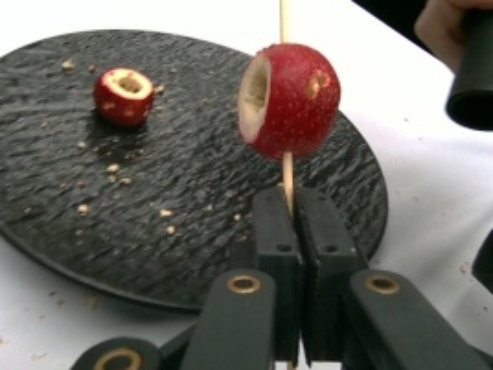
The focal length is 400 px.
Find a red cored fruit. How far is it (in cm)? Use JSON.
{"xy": [122, 85], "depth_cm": 20.9}
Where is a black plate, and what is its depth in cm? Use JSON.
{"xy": [35, 148], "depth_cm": 17.3}
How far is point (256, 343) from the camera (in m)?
0.057
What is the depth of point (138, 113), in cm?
20.3
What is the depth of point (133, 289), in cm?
13.1
